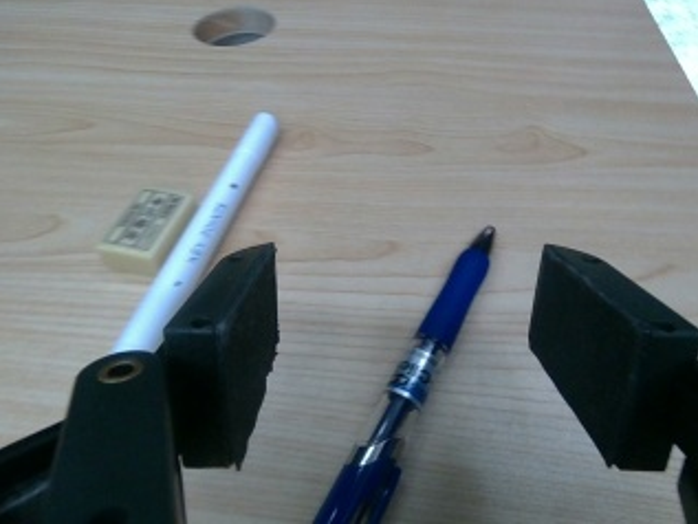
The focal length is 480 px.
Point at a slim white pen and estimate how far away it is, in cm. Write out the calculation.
Pixel: (179, 276)
Endpoints: (187, 229), (217, 248)
Size in the image = √((217 - 187)² + (248 - 229)²) = 36 px
Physical size ≈ 1.2 cm
Distance from the camera = focal length · physical size / size in the image = 480 · 1.2 / 36 = 16.0 cm
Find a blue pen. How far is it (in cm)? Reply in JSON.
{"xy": [357, 500], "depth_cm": 11.6}
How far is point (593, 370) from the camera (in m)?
0.081
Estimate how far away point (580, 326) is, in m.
0.085
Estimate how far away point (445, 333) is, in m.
0.147
